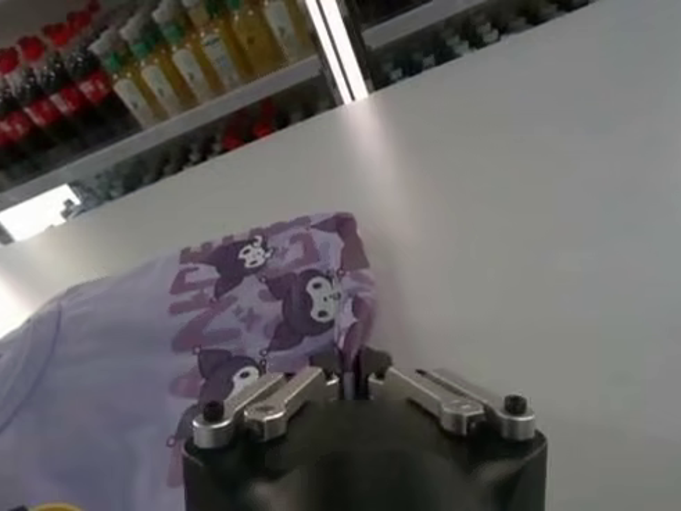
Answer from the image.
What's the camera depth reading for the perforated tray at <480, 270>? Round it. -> Can't see any perforated tray
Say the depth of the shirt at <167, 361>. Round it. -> Approx. 0.25 m
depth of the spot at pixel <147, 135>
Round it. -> Approx. 1.02 m
